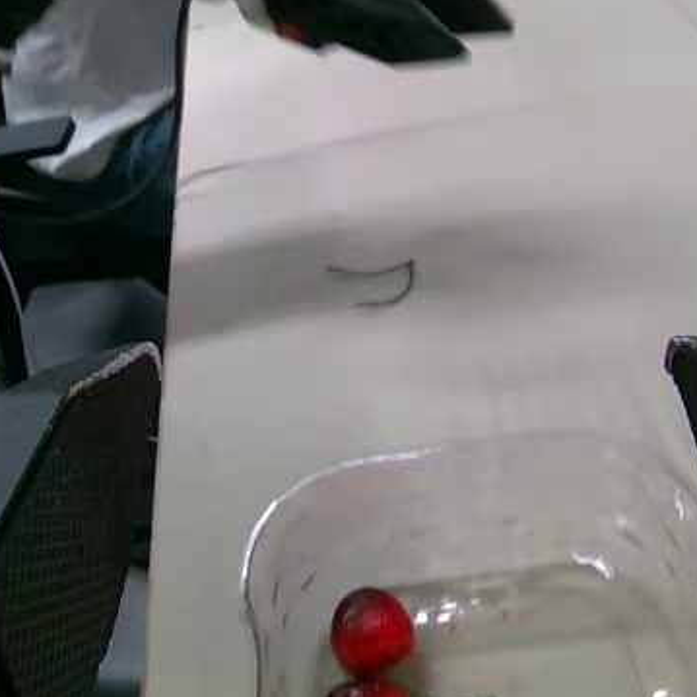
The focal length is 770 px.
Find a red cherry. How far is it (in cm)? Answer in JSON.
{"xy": [371, 624], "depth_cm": 27.5}
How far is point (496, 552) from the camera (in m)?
0.311
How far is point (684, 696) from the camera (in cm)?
26.1
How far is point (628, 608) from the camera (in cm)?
28.5
